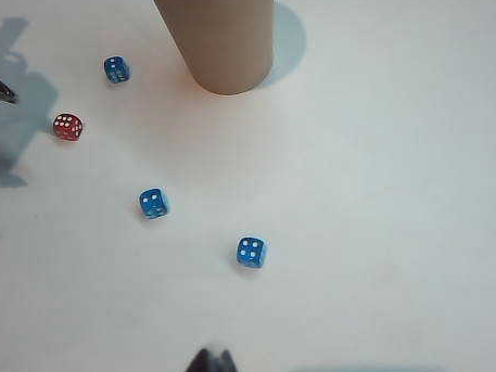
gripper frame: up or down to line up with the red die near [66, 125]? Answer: Down.
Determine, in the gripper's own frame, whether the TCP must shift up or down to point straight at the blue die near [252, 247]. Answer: Down.
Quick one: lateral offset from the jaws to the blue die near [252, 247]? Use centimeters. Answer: Right by 0.3 centimetres.
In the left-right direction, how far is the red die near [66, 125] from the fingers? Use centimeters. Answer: Left by 10.7 centimetres.
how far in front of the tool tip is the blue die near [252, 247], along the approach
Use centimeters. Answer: 11.7 centimetres.
